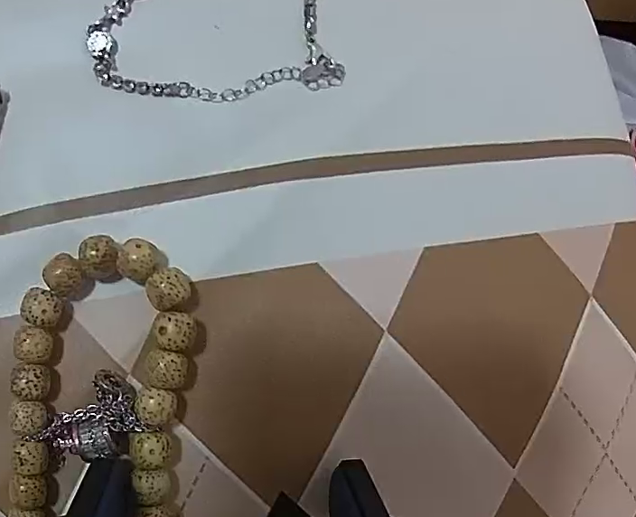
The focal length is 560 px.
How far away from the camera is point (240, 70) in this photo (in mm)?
136

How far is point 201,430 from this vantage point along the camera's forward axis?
121 millimetres

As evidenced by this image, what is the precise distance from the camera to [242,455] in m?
0.121

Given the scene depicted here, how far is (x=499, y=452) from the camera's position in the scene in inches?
5.18

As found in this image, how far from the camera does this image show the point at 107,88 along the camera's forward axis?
0.425 feet

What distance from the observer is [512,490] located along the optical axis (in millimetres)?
131

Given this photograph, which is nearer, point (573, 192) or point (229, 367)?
point (229, 367)

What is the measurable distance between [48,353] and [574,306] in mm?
135

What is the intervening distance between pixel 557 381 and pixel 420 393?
0.132 ft

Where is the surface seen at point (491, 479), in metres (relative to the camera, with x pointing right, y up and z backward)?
(0.046, -0.054, -0.130)

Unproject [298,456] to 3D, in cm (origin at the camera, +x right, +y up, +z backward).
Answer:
(-0.4, -4.6, -12.3)

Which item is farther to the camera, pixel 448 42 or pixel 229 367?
pixel 448 42

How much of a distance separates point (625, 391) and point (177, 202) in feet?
0.435

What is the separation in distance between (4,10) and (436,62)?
0.396 ft

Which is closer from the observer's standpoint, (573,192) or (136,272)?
(136,272)

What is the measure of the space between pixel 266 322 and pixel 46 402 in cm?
5.5

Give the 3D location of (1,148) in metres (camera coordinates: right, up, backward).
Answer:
(-0.078, 0.030, -0.123)

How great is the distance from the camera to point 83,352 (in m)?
0.119

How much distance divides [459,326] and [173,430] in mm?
73

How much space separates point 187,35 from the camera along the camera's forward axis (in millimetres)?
135

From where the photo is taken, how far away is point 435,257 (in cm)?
13.6
